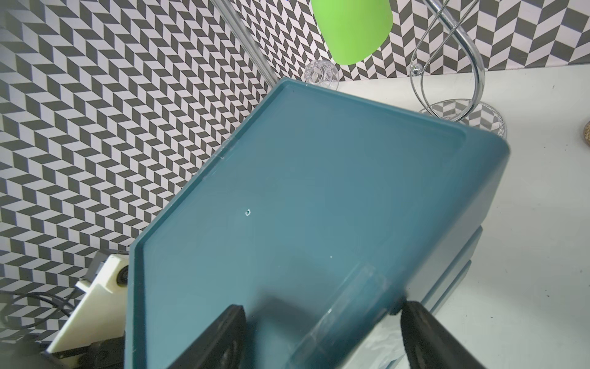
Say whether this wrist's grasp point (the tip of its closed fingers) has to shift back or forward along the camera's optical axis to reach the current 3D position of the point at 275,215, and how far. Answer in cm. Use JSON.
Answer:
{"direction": "forward", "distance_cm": 3.2}

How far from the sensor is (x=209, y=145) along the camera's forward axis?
27.64 inches

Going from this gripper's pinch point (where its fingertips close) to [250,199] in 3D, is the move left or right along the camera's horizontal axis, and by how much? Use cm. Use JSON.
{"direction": "left", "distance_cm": 4.1}

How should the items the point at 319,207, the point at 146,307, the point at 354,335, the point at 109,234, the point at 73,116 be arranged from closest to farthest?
the point at 354,335 < the point at 319,207 < the point at 146,307 < the point at 73,116 < the point at 109,234

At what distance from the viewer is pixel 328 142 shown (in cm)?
13.5

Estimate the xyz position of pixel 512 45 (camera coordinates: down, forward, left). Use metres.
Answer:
(-0.222, 0.336, -0.341)

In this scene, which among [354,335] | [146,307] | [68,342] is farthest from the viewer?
[68,342]

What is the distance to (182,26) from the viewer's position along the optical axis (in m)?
0.56

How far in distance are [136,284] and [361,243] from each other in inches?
6.70

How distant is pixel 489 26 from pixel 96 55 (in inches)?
31.10

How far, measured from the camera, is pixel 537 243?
226 millimetres

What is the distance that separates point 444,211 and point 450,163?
0.02m

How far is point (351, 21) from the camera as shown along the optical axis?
0.23 meters

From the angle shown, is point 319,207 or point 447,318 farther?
point 447,318

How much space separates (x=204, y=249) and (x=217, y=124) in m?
0.65

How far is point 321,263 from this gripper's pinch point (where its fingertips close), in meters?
0.02

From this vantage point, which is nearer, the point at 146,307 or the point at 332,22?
the point at 146,307

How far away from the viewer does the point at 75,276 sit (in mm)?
569

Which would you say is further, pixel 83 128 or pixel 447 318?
pixel 83 128

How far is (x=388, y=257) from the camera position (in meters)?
0.08

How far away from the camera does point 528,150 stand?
278mm

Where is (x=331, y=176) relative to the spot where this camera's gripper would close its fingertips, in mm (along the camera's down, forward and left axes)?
(-58, 25, -12)

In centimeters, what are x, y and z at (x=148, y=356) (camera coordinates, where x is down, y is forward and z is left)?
(9.1, 12.1, 9.1)

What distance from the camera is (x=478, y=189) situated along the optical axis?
0.267 feet

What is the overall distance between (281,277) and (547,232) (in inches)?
12.11

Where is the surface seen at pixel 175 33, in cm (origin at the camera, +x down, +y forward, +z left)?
(-39.5, 55.7, 34.5)

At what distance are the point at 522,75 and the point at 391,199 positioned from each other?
445mm
